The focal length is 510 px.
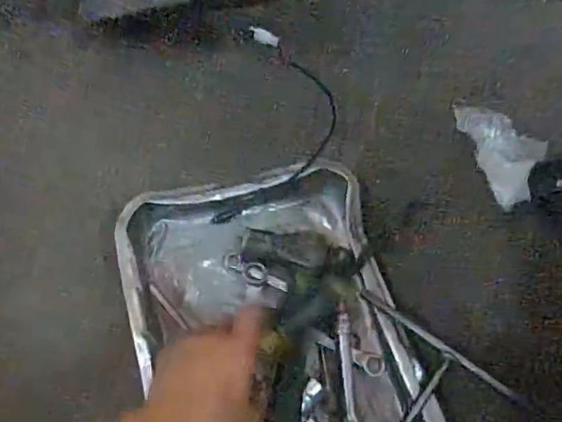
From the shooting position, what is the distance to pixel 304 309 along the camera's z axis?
19.57 inches

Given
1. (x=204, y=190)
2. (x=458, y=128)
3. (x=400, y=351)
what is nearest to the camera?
(x=400, y=351)

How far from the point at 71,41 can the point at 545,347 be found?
637mm

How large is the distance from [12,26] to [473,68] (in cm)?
56.2

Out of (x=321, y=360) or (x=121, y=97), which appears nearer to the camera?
(x=321, y=360)

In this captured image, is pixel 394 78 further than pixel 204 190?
Yes

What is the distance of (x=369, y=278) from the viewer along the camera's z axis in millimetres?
520

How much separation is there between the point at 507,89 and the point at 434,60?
0.089 metres

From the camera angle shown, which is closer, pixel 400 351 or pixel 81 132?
pixel 400 351

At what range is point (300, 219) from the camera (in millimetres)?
563

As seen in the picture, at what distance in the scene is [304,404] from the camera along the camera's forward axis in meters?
0.466

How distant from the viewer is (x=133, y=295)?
46.8cm

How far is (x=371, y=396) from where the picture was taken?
48.7cm

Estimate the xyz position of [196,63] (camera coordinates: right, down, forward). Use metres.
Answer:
(-0.109, -0.186, 0.667)

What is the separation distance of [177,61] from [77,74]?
134mm

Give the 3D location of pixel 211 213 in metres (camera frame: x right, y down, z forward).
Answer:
(-0.075, 0.003, 0.546)

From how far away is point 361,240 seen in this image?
0.531 meters

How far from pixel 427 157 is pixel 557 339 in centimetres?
26.1

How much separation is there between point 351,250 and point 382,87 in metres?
0.242

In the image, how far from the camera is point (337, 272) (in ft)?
1.697

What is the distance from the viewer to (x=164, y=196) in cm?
51.6

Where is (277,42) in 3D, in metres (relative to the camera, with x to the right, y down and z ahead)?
(-0.006, -0.206, 0.658)

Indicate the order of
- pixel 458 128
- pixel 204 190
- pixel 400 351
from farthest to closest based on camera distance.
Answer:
pixel 458 128 → pixel 204 190 → pixel 400 351
